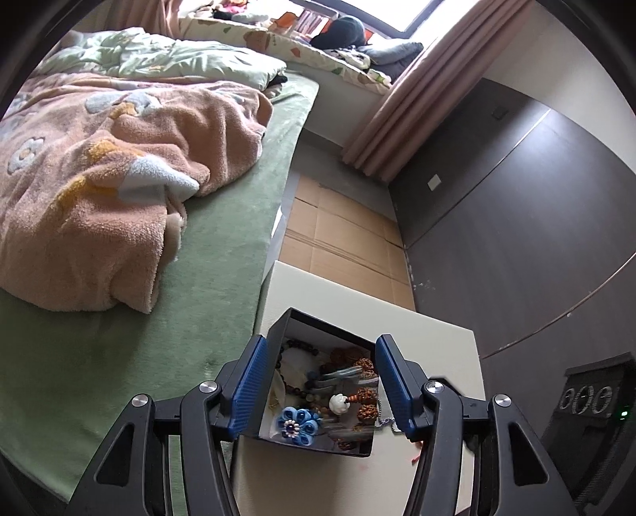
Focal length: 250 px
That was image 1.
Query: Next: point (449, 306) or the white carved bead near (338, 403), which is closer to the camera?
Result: The white carved bead near (338, 403).
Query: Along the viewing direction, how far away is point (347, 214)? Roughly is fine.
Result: 1263 mm.
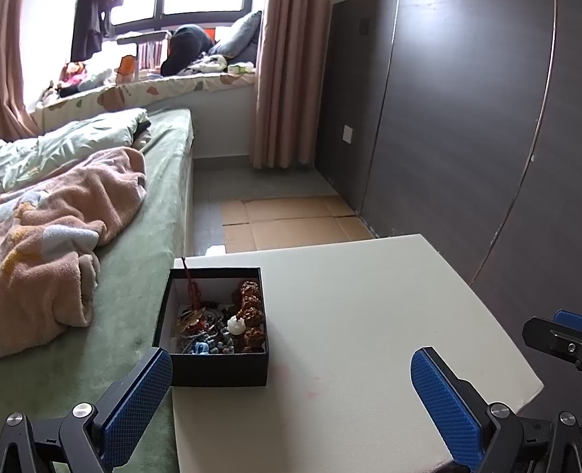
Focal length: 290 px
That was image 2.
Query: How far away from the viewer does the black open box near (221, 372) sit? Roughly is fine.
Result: 227 mm.
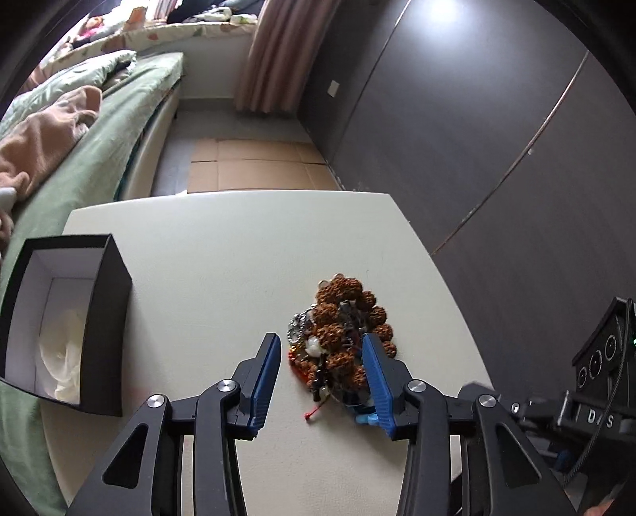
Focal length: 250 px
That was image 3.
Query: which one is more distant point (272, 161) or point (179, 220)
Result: Point (272, 161).
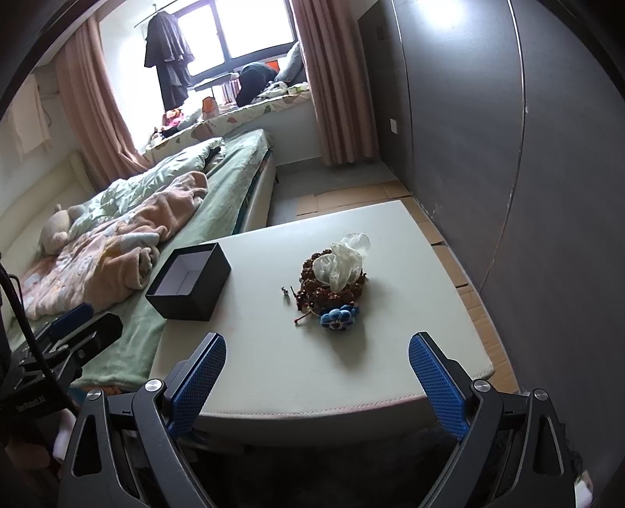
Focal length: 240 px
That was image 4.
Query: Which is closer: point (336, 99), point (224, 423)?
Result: Point (224, 423).
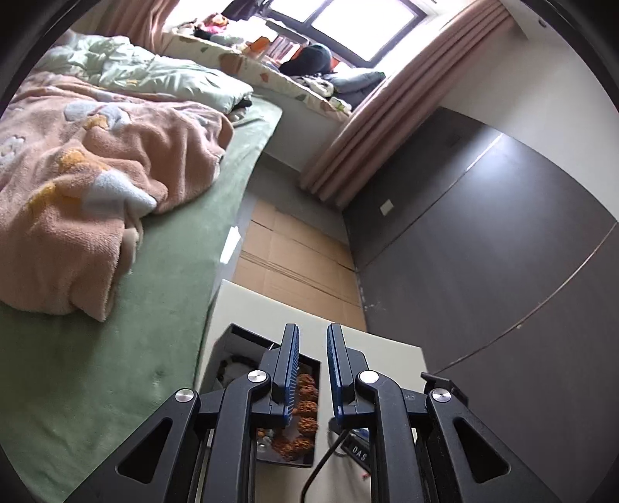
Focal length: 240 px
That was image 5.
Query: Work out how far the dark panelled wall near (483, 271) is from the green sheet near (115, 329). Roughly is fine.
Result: 993 mm.
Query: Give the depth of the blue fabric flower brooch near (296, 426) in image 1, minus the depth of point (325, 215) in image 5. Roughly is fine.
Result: -1481 mm.
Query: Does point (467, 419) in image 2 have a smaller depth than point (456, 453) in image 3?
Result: Yep.
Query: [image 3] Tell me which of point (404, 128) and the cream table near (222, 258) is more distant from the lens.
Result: Point (404, 128).
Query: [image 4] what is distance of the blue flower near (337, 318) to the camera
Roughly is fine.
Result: 257 mm.
